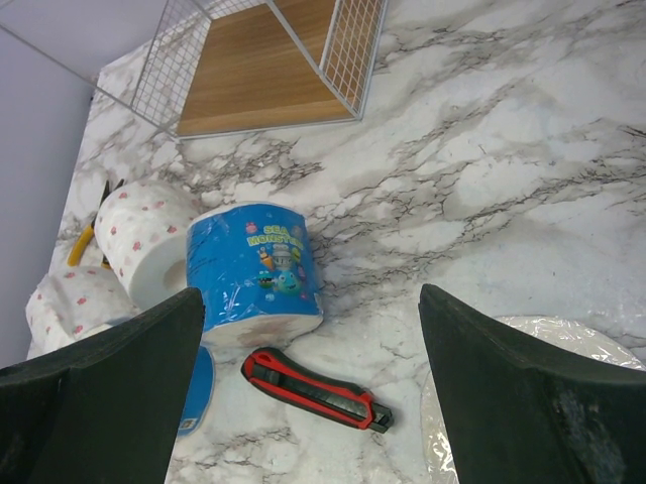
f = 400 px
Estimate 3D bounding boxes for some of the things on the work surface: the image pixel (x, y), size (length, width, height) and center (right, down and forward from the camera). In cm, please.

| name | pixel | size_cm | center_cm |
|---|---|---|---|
| red black utility knife | [270, 370] | [15.2, 3.9, 1.9] | [-0.8, 12.9, 35.1] |

